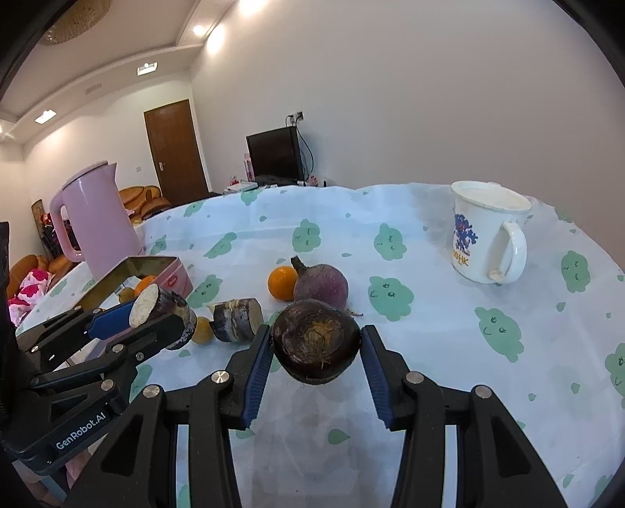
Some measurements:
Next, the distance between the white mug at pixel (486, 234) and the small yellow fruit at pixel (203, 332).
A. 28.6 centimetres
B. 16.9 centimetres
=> A
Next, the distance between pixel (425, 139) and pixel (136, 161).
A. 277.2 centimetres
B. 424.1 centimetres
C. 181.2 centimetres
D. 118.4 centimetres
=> B
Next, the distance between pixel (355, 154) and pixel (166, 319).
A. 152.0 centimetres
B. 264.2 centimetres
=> A
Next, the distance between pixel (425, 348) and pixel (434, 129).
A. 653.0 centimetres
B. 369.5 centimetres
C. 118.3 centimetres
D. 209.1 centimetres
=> C
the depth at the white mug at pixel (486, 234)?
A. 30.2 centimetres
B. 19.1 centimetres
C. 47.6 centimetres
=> B
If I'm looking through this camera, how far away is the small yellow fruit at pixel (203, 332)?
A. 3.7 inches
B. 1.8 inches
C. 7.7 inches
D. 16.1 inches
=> C
